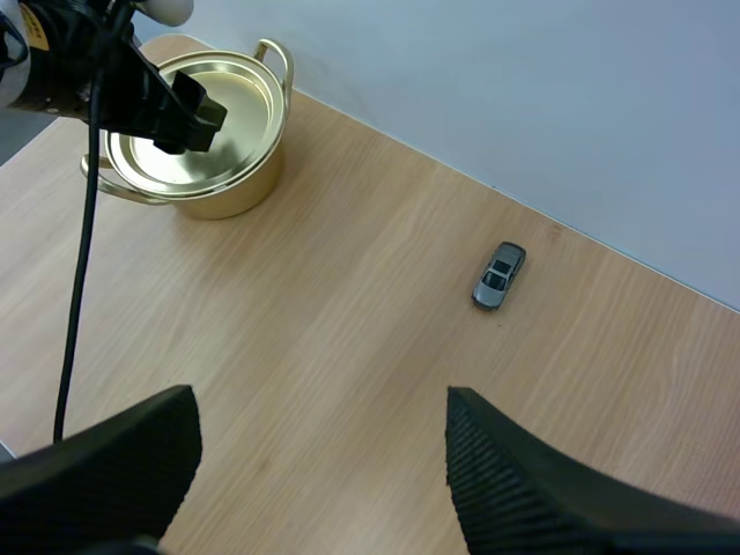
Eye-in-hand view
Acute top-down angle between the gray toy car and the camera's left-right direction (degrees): 58°
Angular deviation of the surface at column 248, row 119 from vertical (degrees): 84°
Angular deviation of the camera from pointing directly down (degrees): 24°
